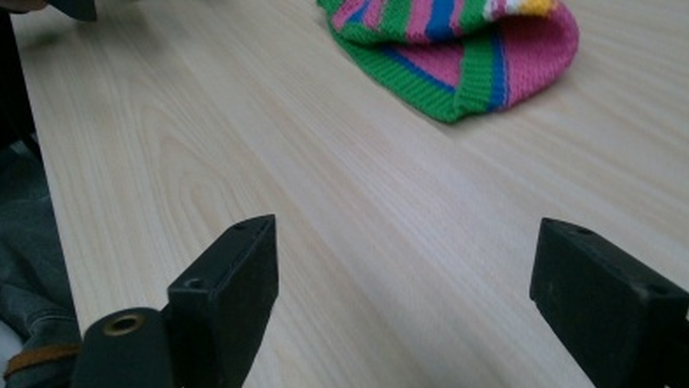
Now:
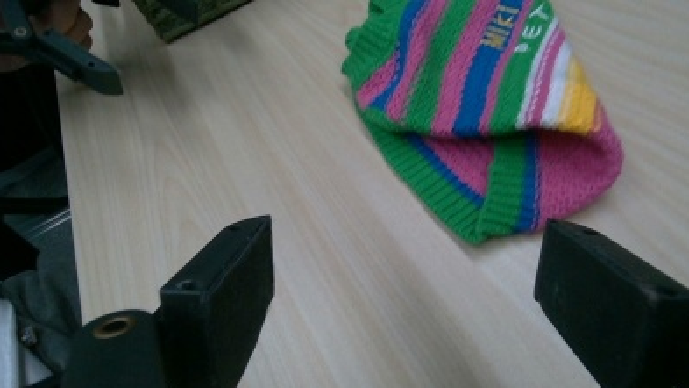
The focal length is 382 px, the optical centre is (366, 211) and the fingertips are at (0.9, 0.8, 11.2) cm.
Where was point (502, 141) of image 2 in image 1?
[469, 40]
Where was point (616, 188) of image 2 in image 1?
[575, 71]
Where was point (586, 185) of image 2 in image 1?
[548, 63]
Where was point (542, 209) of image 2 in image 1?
[512, 87]
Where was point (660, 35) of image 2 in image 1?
out of view
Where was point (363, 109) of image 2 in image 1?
[340, 30]
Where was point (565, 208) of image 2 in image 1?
[532, 83]
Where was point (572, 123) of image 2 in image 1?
[533, 4]
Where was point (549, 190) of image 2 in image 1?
[516, 71]
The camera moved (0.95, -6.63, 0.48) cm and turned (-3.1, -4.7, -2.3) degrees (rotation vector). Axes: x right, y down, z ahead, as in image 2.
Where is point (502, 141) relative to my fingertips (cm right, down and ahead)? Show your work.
Match in image 1: (469, 40)
Lens distortion: small
Corrected for the turn = (469, 40) rotated by (3.1, 4.7, 2.3) degrees = (514, 15)
Disparity in y = 15 − 141 = -126 px
Pixels from centre = 15 − 211 = -196 px
Depth = (focal length × move down − pixels from centre × move ahead) / disparity = (382 × (-6.63) − (-196) × 0.48) / (-126) = (-2532.66 − (-94.08)) / (-126) = -2438.58 / (-126) = 19.4 cm
Right of the camera = (x − centre x) × depth / focal length = (502 − 366) × 19.4 / 382 = 6.9 cm
Down from the camera = (y − centre y) × depth / focal length = (141 − 211) × 19.4 / 382 = -3.6 cm
From the fingertips = (right, down, depth) − fingertips = (6.9, -3.6, 19.4) − (0.9, 0.8, 11.2) = (6.0, -4.4, 8.2) cm
Between the fingers? no
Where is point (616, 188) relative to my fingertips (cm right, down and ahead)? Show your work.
Match in image 1: (575, 71)
Lens distortion: small
Corrected for the turn = (575, 71) rotated by (3.1, 4.7, 2.3) degrees = (629, 49)
Disparity in y = 49 − 188 = -139 px
Pixels from centre = 49 − 211 = -162 px
Depth = (focal length × move down − pixels from centre × move ahead) / disparity = (382 × (-6.63) − (-162) × 0.48) / (-139) = (-2532.66 − (-77.76)) / (-139) = -2454.9 / (-139) = 17.7 cm
Right of the camera = (x − centre x) × depth / focal length = (616 − 366) × 17.7 / 382 = 11.6 cm
Down from the camera = (y − centre y) × depth / focal length = (188 − 211) × 17.7 / 382 = -1.1 cm
From the fingertips = (right, down, depth) − fingertips = (11.6, -1.1, 17.7) − (0.9, 0.8, 11.2) = (10.7, -1.9, 6.5) cm
Between the fingers? no
